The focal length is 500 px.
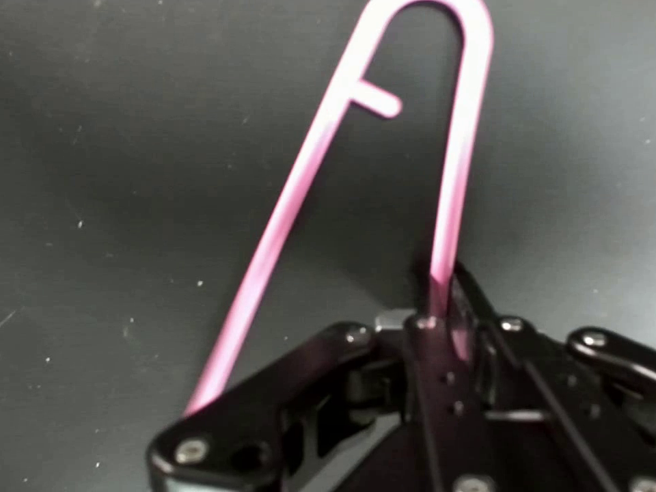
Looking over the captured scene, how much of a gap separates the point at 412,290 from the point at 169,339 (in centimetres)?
9.6

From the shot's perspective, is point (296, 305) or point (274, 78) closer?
point (274, 78)

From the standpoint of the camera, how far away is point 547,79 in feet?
0.492

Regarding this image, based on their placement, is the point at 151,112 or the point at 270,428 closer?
the point at 270,428

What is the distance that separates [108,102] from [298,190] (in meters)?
0.069

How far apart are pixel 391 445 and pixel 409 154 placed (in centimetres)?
9.9

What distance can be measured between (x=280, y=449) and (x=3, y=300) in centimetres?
15.9

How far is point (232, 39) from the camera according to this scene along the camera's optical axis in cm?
15.8

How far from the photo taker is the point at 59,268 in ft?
0.622

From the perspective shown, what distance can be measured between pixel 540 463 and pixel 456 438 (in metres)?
0.017

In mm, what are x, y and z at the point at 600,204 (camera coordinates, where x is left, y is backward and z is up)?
(-88, -159, 13)

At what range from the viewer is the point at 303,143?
16.5 cm

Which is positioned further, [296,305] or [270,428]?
[296,305]

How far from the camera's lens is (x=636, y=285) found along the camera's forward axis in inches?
6.50

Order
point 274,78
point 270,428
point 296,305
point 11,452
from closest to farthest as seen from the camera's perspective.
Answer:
point 270,428
point 274,78
point 296,305
point 11,452

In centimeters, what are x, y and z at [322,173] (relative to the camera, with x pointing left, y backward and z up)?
(0.2, -16.7, 2.4)

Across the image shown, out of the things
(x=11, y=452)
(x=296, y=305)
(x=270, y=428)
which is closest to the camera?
(x=270, y=428)

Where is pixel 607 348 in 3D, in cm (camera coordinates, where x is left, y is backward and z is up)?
(-6.5, -11.4, -2.4)

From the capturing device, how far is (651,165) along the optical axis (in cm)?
15.3

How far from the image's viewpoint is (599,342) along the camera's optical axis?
115 millimetres

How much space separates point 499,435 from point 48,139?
0.551ft

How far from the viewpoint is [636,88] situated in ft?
0.484

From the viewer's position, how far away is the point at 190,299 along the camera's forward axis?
0.613ft
